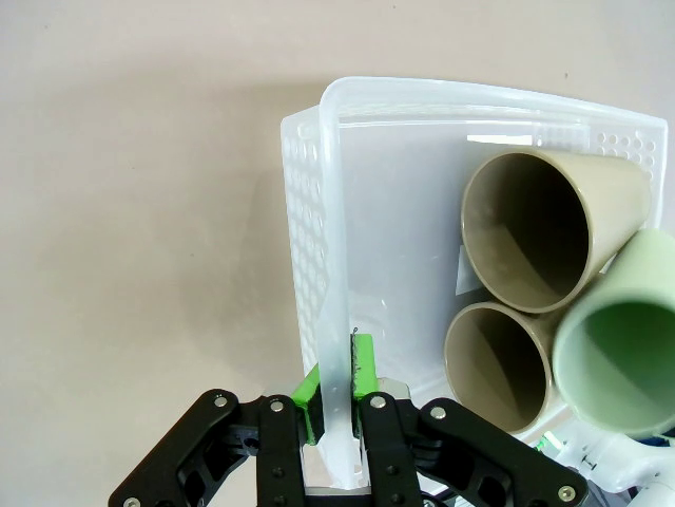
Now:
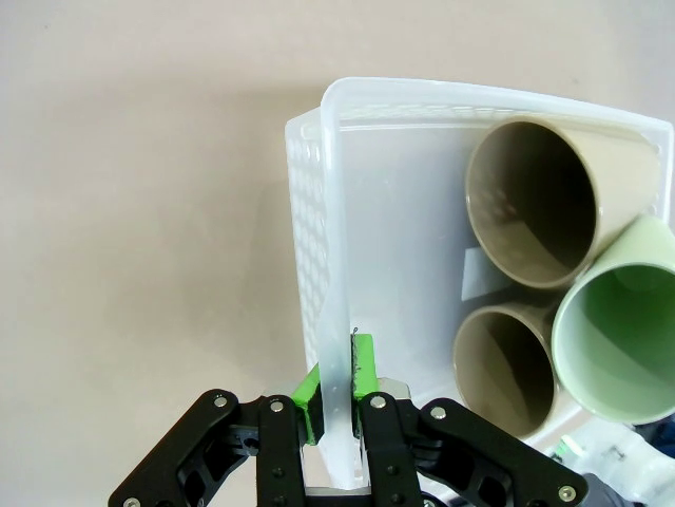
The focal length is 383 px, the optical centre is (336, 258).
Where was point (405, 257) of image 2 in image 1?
[400, 254]
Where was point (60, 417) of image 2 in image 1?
[51, 418]
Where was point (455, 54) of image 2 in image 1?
[452, 51]
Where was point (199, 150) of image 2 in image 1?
[194, 145]
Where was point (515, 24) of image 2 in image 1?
[512, 23]
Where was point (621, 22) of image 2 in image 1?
[616, 23]
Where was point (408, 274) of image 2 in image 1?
[403, 271]
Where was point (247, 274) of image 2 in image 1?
[241, 271]
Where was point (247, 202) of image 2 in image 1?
[242, 198]
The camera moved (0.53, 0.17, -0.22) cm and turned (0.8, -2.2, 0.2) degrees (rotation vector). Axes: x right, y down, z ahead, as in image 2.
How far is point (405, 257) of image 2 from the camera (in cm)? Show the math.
Same point in image 1: (400, 254)
Lens distortion: small
Corrected for the turn = (400, 254) rotated by (-0.8, 2.2, -0.2) degrees = (415, 259)
Shift in x = 415 - 405 = 10 px
Pixels from centre = 415 - 336 = 79 px
Depth = (focal length * move right - pixels from centre * move ahead) / shift = (383 * 0.53 - 79 * (-0.22)) / 10 = (202.99 - (-17.38)) / 10 = 220.37 / 10 = 22.0 cm
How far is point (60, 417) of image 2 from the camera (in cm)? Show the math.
Same point in image 1: (51, 418)
Lens distortion: too large to triangulate
Estimated depth ≈ 19.0 cm
